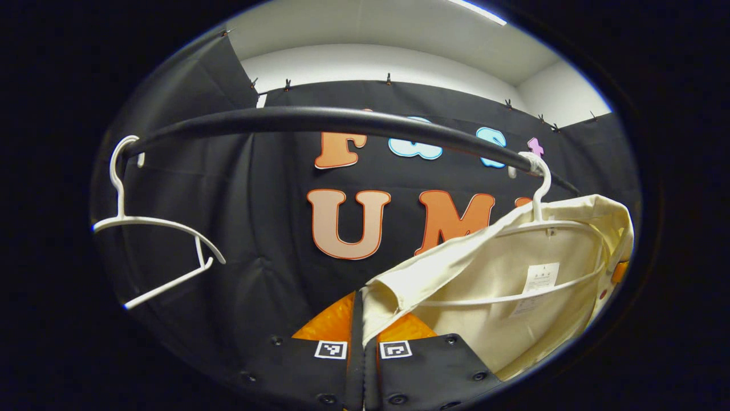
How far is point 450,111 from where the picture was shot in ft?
2.43

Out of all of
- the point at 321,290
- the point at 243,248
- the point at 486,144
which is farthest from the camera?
the point at 321,290

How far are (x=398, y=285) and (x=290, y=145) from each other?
0.84 metres

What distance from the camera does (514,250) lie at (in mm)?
152

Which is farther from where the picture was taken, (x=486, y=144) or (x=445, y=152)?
(x=445, y=152)

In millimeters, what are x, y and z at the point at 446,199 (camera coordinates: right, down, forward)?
(332, -41, 687)

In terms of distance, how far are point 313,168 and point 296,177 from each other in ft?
0.29

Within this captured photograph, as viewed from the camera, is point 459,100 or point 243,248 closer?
point 243,248

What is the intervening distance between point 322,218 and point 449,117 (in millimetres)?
817

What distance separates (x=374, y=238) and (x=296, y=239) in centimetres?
33.4

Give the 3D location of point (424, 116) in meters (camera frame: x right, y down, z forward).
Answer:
(0.292, -0.512, 0.753)

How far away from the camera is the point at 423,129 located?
0.329ft

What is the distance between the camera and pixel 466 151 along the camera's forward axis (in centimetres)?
11.6

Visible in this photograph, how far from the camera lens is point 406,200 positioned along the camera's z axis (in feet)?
2.31

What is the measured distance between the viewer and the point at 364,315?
9.8cm

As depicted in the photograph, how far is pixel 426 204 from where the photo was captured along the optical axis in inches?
27.23

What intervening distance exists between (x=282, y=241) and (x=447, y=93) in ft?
3.99

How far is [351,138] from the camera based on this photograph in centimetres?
73.4

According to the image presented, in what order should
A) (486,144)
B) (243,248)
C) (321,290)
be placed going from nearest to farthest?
(486,144) → (243,248) → (321,290)

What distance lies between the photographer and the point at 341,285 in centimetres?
72.1

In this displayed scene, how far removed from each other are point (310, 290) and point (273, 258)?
23.3 centimetres

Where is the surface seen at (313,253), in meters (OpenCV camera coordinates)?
(-0.214, 0.213, 0.723)
